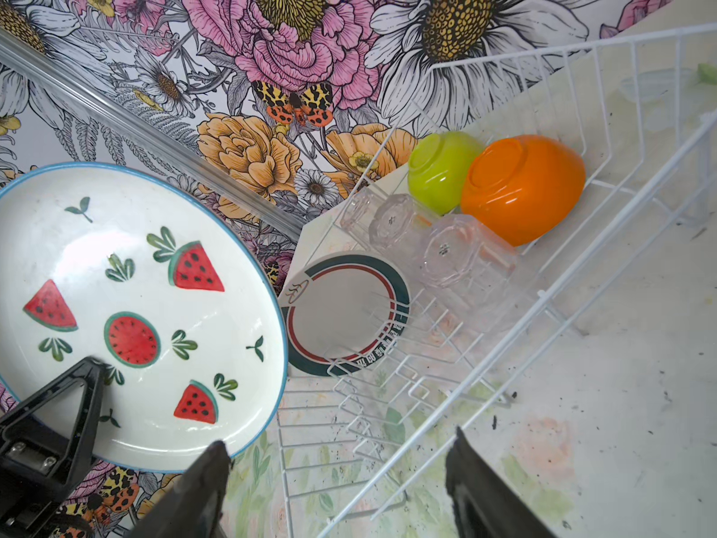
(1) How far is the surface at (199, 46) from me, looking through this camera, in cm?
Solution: That's 51.9 centimeters.
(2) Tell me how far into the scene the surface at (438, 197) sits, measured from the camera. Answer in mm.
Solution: 404 millimeters or so.
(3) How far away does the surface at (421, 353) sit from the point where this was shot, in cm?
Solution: The camera is 38.2 centimeters from the surface at (421, 353).
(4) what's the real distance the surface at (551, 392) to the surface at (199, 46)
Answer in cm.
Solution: ~68.3 centimeters
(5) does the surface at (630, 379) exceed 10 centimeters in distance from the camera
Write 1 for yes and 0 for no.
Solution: 1
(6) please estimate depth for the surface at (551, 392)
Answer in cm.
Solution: That's 26.5 centimeters.
